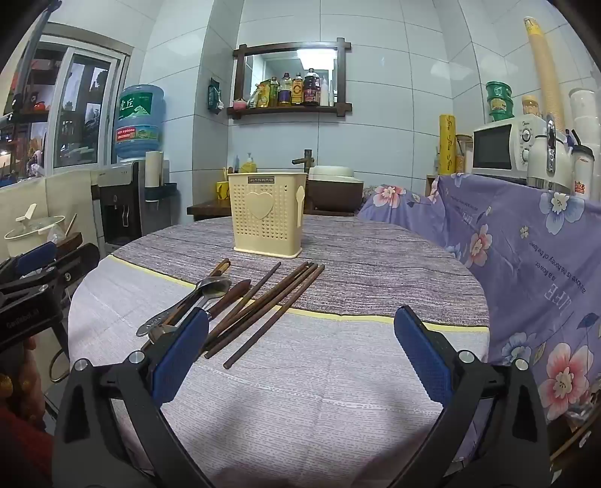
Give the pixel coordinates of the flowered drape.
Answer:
(526, 263)

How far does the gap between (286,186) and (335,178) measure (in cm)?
53.8

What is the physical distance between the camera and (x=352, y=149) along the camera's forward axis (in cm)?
127.7

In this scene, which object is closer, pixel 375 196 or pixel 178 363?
pixel 178 363

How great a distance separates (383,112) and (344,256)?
3.865ft

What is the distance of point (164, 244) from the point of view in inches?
18.59

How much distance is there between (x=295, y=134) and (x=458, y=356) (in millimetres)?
1419

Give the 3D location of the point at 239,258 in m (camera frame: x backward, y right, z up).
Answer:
(-0.418, -0.113, -0.029)

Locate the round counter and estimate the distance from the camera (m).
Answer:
(338,394), 0.145 m

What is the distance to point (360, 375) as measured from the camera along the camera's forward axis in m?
0.16

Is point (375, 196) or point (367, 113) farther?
point (367, 113)

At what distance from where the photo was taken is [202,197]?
1164 millimetres

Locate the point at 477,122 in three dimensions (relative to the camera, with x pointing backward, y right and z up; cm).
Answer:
(-83.8, 93.8, 63.5)

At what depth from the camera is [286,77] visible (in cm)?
112.8

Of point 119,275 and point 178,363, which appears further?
point 119,275

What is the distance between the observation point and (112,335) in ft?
0.58

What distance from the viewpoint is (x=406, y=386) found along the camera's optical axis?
0.14 meters

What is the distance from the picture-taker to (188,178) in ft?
3.45

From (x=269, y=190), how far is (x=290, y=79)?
3.798 ft
